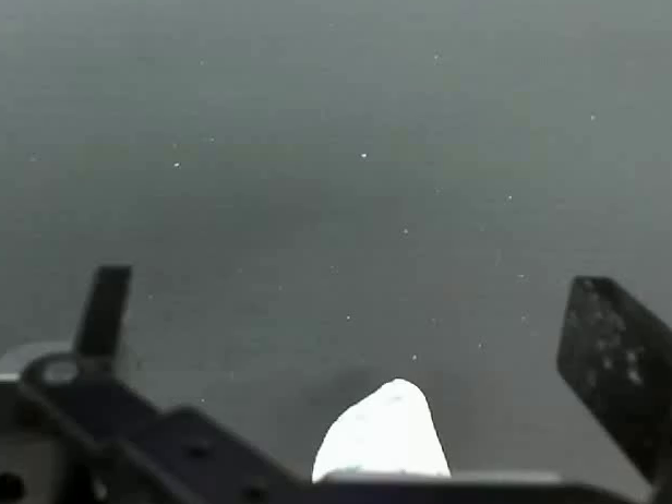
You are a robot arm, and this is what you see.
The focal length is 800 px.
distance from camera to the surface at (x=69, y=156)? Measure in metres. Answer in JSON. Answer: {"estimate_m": 0.493}
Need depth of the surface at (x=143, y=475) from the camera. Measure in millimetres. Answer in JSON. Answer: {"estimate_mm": 88}
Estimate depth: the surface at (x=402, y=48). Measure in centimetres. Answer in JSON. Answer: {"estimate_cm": 50.1}
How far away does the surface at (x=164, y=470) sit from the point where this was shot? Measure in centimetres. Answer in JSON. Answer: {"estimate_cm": 8.7}
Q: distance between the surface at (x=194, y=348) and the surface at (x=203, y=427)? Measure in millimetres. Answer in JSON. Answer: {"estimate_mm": 469}
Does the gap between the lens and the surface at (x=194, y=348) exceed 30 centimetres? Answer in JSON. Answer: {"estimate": true}
